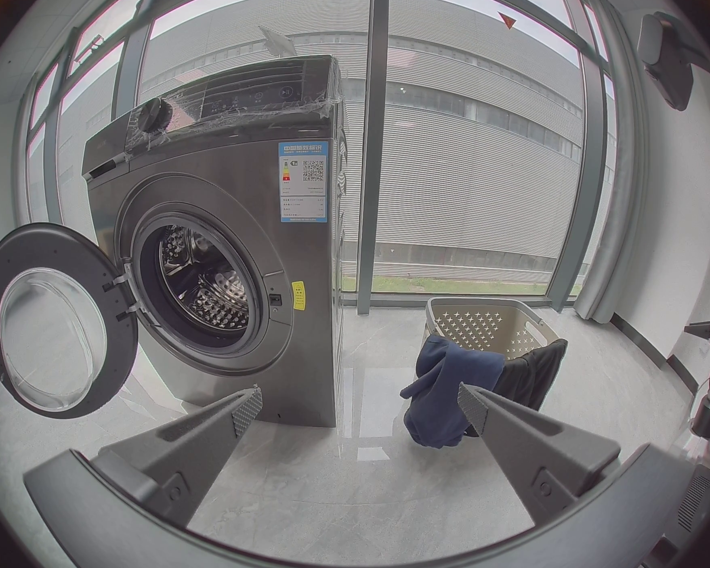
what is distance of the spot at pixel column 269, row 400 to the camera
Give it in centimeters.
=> 49.1 cm
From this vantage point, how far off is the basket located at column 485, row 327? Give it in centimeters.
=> 65.5 cm
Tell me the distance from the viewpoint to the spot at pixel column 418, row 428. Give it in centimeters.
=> 47.2 cm
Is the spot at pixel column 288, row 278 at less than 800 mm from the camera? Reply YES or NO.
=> YES
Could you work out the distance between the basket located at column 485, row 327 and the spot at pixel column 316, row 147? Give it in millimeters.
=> 733 mm
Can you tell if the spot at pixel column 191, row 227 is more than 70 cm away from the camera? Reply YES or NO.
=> NO
